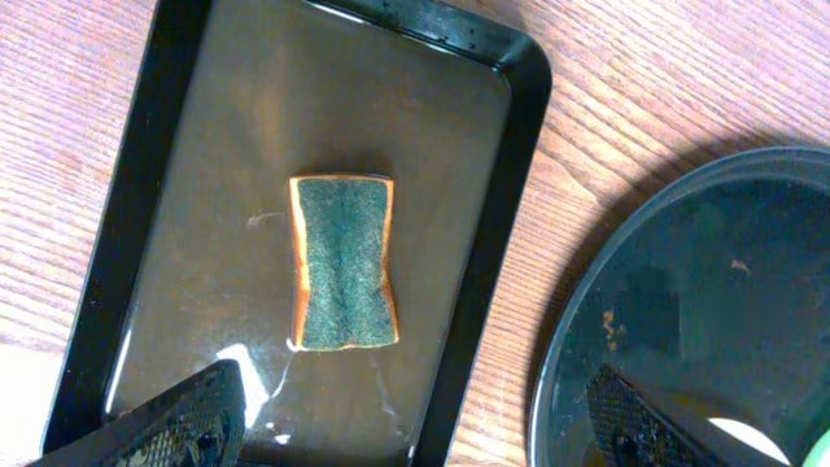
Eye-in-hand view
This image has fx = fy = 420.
**What's the camera's distance to the sponge located at (343, 263), in centimetres? Number only.**
22.3

**Is the sponge located at (343, 263) small enough across to fit a 10 cm opening? (Y/N)**
Y.

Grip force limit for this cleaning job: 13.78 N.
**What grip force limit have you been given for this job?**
The grip force limit is 13.78 N.

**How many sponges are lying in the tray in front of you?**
Just one

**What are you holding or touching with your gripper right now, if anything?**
Nothing

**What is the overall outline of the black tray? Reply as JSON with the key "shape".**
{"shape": "rectangle"}

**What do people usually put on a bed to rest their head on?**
A pillow

**What's the depth to the small black tray located at (222, 155), in centimetres? Number only.**
22.5

